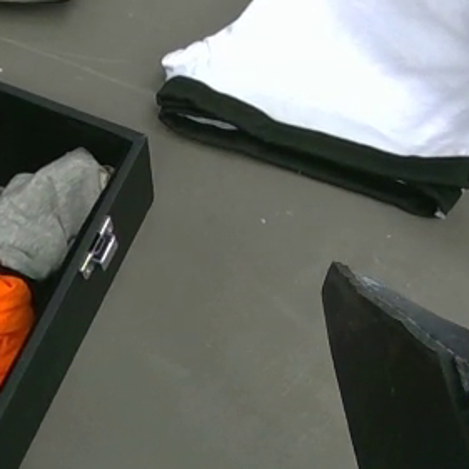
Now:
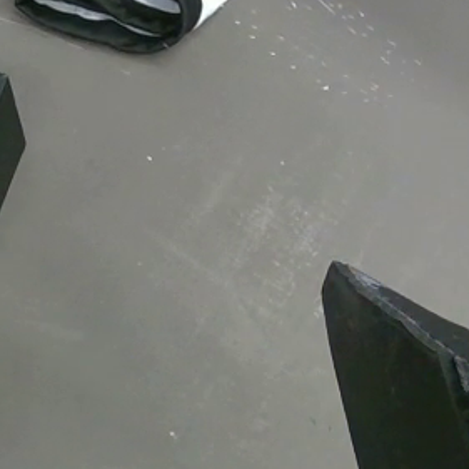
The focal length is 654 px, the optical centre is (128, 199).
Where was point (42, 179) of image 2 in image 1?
[165, 230]
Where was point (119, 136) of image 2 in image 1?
[237, 198]
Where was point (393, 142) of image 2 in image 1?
out of view
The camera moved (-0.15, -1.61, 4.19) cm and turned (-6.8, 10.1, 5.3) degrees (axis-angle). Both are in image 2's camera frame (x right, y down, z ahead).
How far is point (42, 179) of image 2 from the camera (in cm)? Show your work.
Same point in image 1: (165, 230)
Lens distortion: small
Corrected for the turn = (165, 230) rotated by (6.8, -10.1, -5.3) degrees = (48, 154)
Disparity in y = 154 - 179 = -25 px
Pixels from centre = 154 - 199 = -45 px
Depth = (focal length * move down - pixels from centre * move ahead) / disparity = (654 * (-1.61) - (-45) * 4.19) / (-25) = (-1052.94 - (-188.55)) / (-25) = -864.39 / (-25) = 34.6 cm
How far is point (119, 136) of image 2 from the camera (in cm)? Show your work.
Same point in image 1: (237, 198)
Lens distortion: small
Corrected for the turn = (237, 198) rotated by (6.8, -10.1, -5.3) degrees = (117, 116)
Disparity in y = 116 - 136 = -20 px
Pixels from centre = 116 - 199 = -83 px
Depth = (focal length * move down - pixels from centre * move ahead) / disparity = (654 * (-1.61) - (-83) * 4.19) / (-20) = (-1052.94 - (-347.77)) / (-20) = -705.17 / (-20) = 35.3 cm
